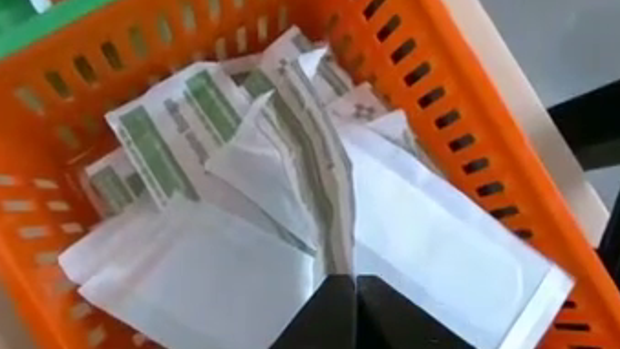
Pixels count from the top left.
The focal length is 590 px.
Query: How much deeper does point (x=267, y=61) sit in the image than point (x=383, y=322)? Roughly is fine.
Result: Approximately 74 millimetres.
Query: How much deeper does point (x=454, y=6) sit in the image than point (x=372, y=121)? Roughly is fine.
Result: Approximately 44 millimetres.
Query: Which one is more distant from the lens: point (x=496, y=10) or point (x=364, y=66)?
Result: Point (x=496, y=10).
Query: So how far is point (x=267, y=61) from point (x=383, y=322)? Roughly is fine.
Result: Approximately 92 millimetres.
